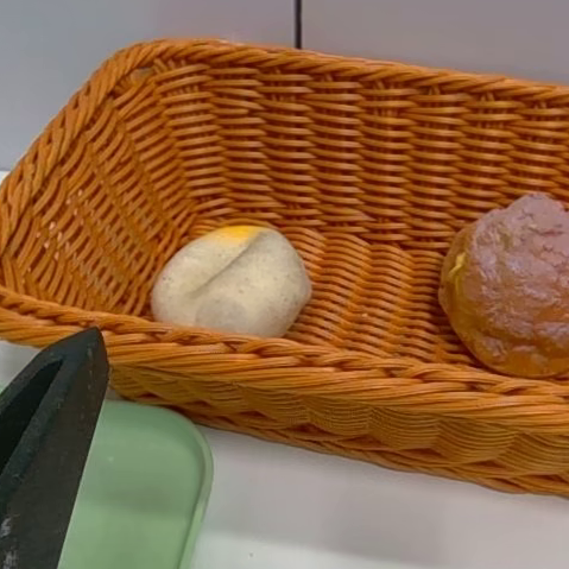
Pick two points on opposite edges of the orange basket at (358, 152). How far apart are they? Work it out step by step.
Actual size ≈ 17.9 cm
Edges: (381, 463), (434, 69)
Size in pixels = √((434 − 381)² + (463 − 69)²) = 398 px
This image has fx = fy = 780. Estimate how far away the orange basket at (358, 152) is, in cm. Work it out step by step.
Distance from the camera = focal length × actual size / size in pixels = 780 × 17.9 / 398 = 35.1 cm
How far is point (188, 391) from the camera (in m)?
0.30
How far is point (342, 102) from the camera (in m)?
0.36
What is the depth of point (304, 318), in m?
0.36
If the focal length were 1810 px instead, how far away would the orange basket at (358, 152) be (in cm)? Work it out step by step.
Distance from the camera = focal length × actual size / size in pixels = 1810 × 17.9 / 398 = 81.4 cm
